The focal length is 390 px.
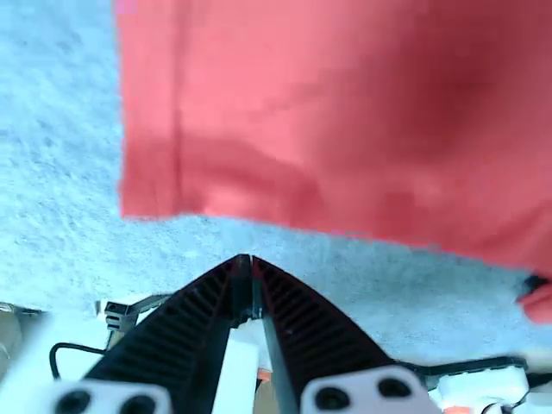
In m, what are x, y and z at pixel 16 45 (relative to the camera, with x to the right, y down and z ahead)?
(-0.076, -0.048, 0.120)

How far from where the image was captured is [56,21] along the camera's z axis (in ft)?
0.373

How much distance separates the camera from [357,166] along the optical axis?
0.146 m

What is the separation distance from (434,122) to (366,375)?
88 millimetres

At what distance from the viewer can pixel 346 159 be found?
0.473 feet

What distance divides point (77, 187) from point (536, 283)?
22.6 centimetres

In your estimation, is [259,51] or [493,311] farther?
[493,311]

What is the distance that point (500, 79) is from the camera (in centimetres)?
11.6

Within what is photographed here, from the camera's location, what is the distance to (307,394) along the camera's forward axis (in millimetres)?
72

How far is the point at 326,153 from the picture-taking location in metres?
0.144

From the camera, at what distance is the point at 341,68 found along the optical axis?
11.9 centimetres

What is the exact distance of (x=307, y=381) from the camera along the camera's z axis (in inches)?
3.09

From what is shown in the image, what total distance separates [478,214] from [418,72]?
0.070 meters

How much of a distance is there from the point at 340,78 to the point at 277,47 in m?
0.022

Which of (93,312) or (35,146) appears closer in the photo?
(35,146)

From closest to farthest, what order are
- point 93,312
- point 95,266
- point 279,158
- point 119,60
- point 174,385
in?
point 174,385 → point 119,60 → point 279,158 → point 95,266 → point 93,312

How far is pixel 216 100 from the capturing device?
13.1cm

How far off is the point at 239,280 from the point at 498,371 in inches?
9.56

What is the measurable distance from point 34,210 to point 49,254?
0.138 feet

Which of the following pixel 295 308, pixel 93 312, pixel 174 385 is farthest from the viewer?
pixel 93 312

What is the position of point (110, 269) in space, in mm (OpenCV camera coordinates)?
(-88, 38, 225)

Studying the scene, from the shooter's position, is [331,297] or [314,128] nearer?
[314,128]

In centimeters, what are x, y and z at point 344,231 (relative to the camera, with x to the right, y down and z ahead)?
(3.6, 1.3, 17.9)
